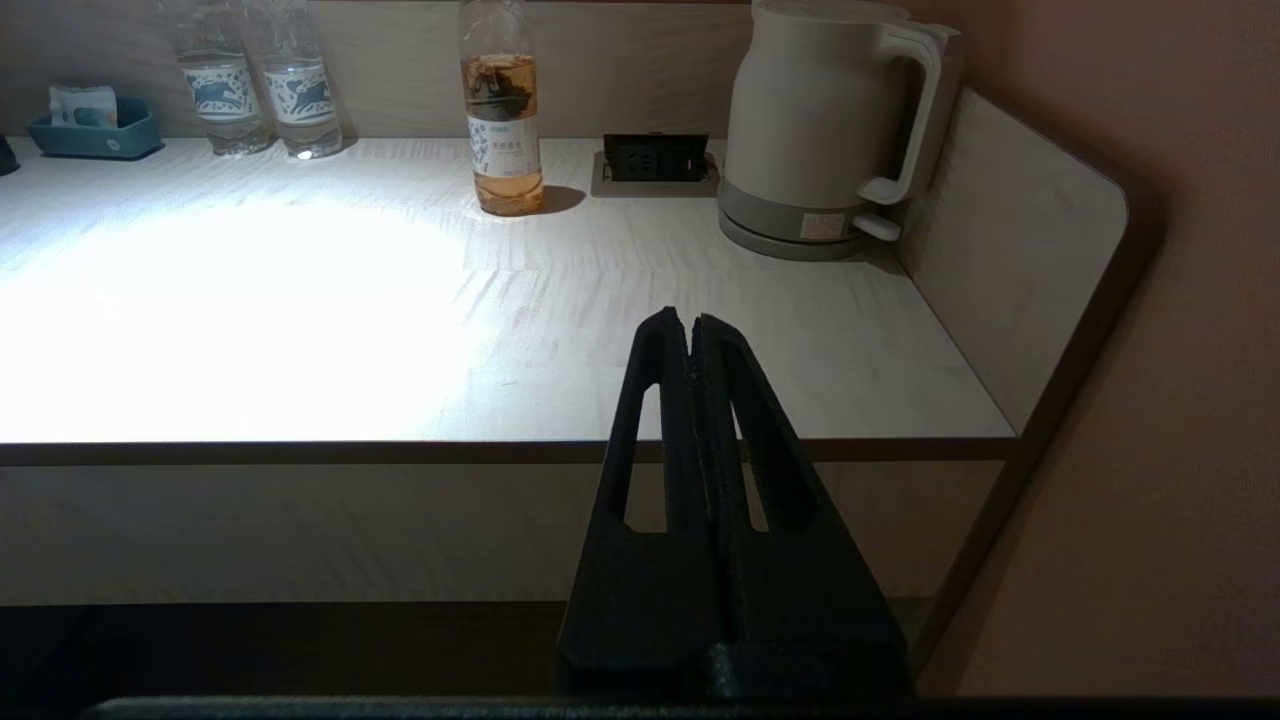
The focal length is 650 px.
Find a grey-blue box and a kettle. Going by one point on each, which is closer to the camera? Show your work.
Grey-blue box: pixel (122, 143), depth ~ 70.9 cm
Kettle: pixel (811, 186), depth ~ 51.8 cm
Comparison: 51.8 < 70.9
Closer: kettle
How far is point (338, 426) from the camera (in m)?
0.387
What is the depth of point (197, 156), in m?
0.737
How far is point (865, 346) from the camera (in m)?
0.464
